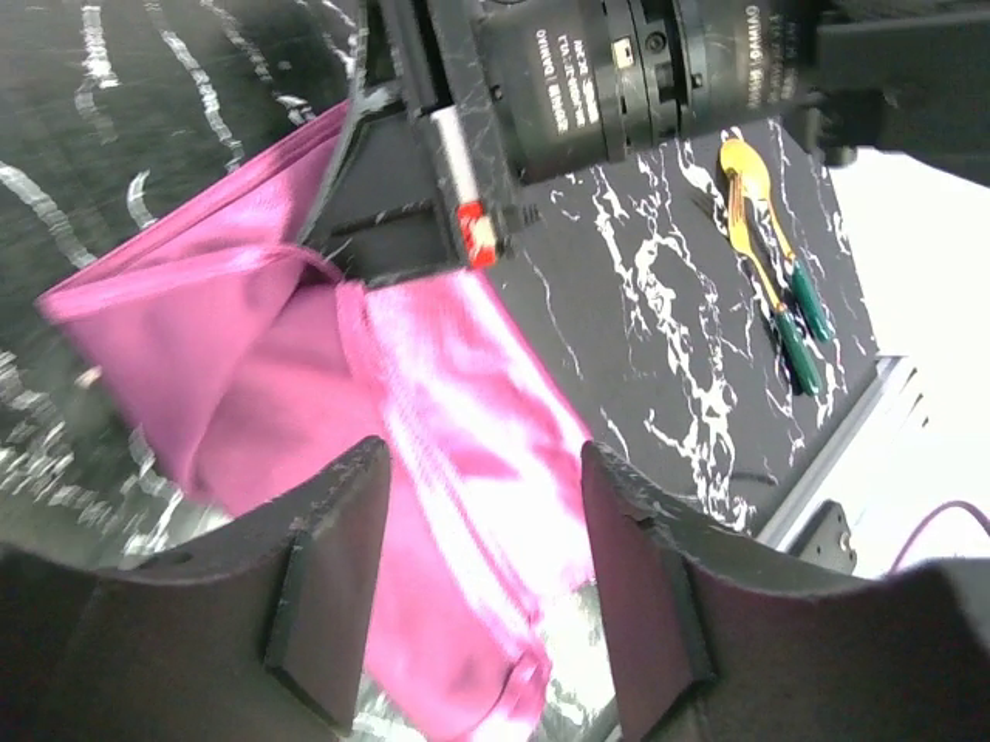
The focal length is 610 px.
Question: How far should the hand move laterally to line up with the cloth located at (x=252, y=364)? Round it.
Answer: left: 9 centimeters

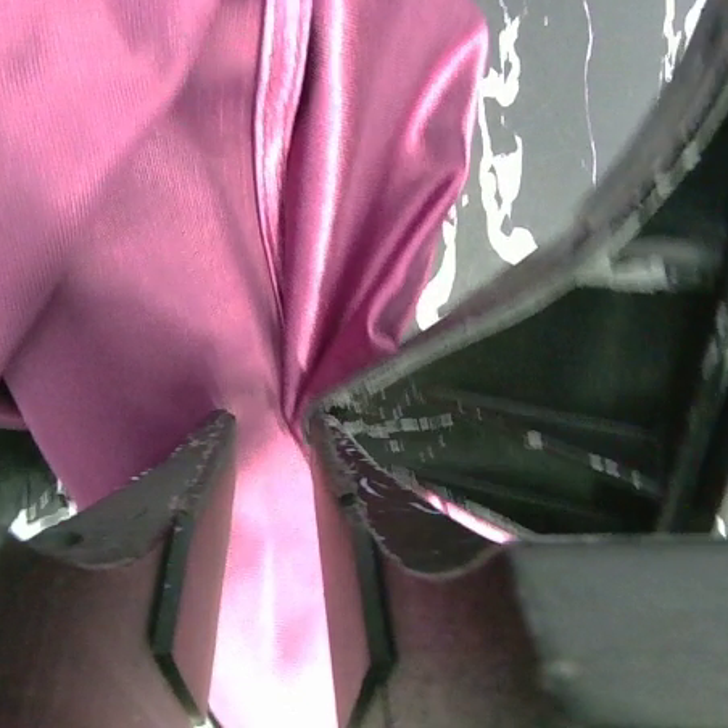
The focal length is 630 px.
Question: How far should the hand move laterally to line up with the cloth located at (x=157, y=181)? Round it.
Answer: left: 2 centimeters

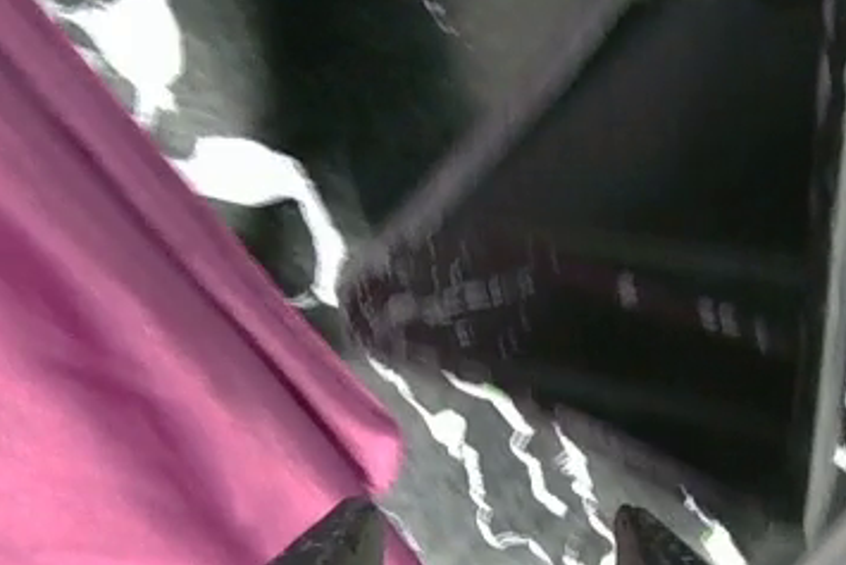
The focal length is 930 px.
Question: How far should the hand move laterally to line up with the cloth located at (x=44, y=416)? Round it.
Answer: left: 8 centimeters

